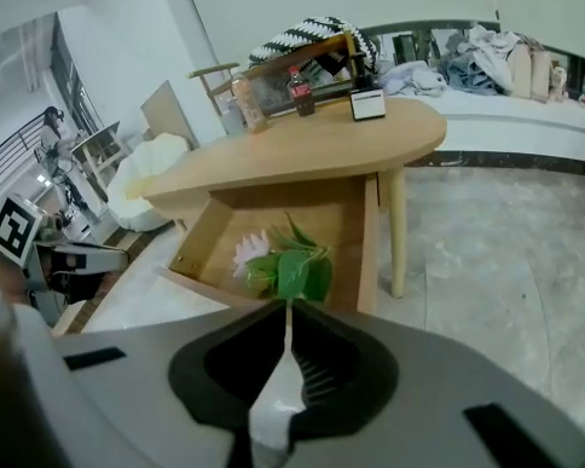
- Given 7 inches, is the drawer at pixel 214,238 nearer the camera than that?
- no
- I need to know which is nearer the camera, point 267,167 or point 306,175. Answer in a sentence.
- The closer one is point 306,175.
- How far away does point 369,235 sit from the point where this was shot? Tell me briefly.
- Estimated at 8 inches.
